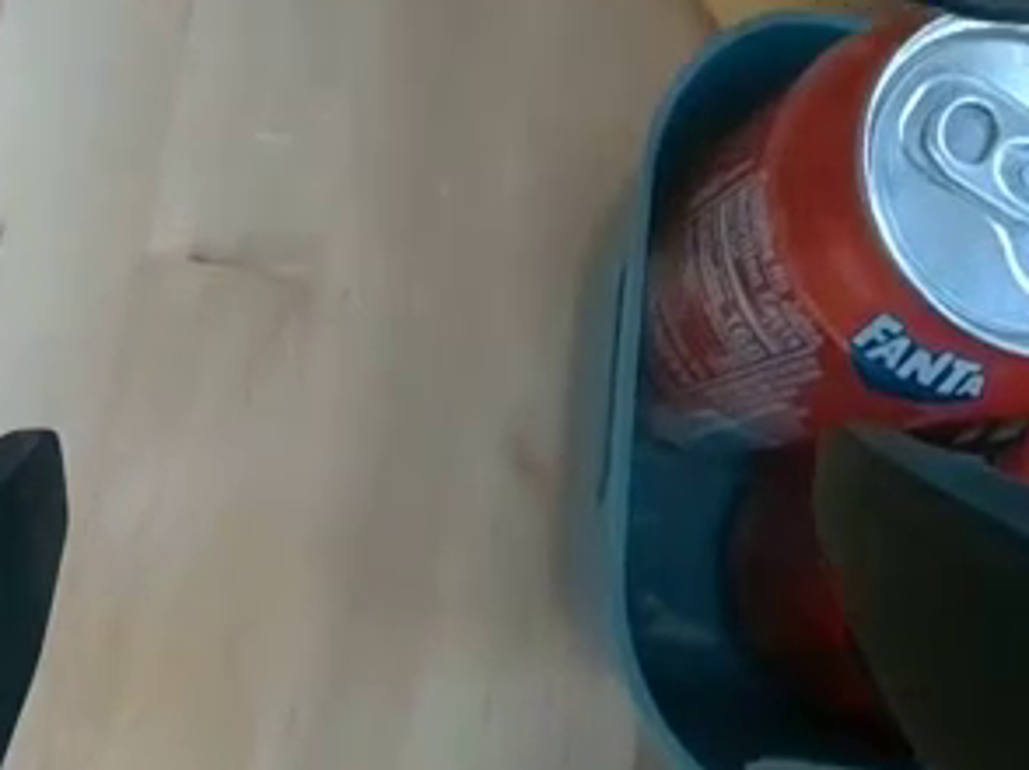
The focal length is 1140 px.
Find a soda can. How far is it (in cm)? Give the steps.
Position in the image: (932, 243)
Endpoints: (896, 24), (945, 420)
Apparent size = √((945 - 896)² + (420 - 24)²) = 399 px
Actual size ≈ 6.0 cm
Depth = focal length × actual size / apparent size = 1140 × 6.0 / 399 = 17.1 cm
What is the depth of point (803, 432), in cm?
20.7
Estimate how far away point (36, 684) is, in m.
0.249
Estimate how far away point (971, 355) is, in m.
0.160
